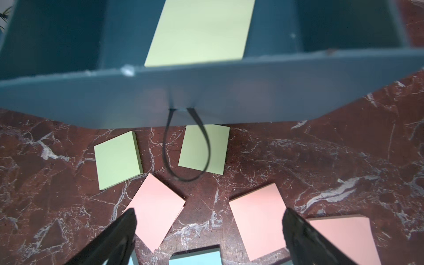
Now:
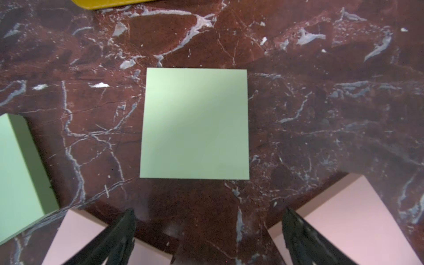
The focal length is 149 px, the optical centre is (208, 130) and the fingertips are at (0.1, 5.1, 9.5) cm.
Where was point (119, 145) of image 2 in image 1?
[170, 151]
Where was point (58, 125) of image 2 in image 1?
[147, 138]
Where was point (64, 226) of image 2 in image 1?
[146, 179]
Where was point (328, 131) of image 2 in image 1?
[265, 160]
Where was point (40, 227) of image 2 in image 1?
[134, 179]
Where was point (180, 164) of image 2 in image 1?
[195, 163]
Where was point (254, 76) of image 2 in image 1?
[234, 129]
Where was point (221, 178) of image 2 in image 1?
[211, 172]
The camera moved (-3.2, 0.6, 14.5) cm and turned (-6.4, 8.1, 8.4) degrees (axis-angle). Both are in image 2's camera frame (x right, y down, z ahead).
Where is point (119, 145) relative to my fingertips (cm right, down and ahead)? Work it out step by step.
Same point in image 1: (170, 151)
Lens distortion: small
Without the rotation = (170, 151) rotated by (6.4, -8.1, -8.4) degrees = (150, 142)
Parallax in x = 150 - 119 = 31 px
Pixels from centre = 150 - 208 = -58 px
Depth = (focal length * move right - pixels from centre * move ahead) / parallax = (149 * (-3.2) - (-58) * 14.5) / 31 = (-476.8 - (-841)) / 31 = 364.2 / 31 = 11.7 cm
Right of the camera = (x - centre x) * depth / focal length = (119 - 208) * 11.7 / 149 = -7.0 cm
Down from the camera = (y - centre y) * depth / focal length = (145 - 130) * 11.7 / 149 = 1.2 cm
From the fingertips = (right, down, depth) - fingertips = (-7.0, 1.2, 11.7) - (0.1, 5.1, 9.5) = (-7.1, -3.9, 2.2) cm
Would the fingertips close on that exact spot? no
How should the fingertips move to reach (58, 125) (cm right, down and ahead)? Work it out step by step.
Same point in image 1: (147, 138)
Lens distortion: small
Without the rotation = (147, 138) rotated by (6.4, -8.1, -8.4) degrees = (122, 132)
Parallax in x = 122 - 58 = 64 px
Pixels from centre = 122 - 208 = -86 px
Depth = (focal length * move right - pixels from centre * move ahead) / parallax = (149 * (-3.2) - (-86) * 14.5) / 64 = (-476.8 - (-1247)) / 64 = 770.2 / 64 = 12.0 cm
Right of the camera = (x - centre x) * depth / focal length = (58 - 208) * 12.0 / 149 = -12.1 cm
Down from the camera = (y - centre y) * depth / focal length = (125 - 130) * 12.0 / 149 = -0.4 cm
From the fingertips = (right, down, depth) - fingertips = (-12.1, -0.4, 12.0) - (0.1, 5.1, 9.5) = (-12.2, -5.5, 2.5) cm
Would the fingertips close on that exact spot? no
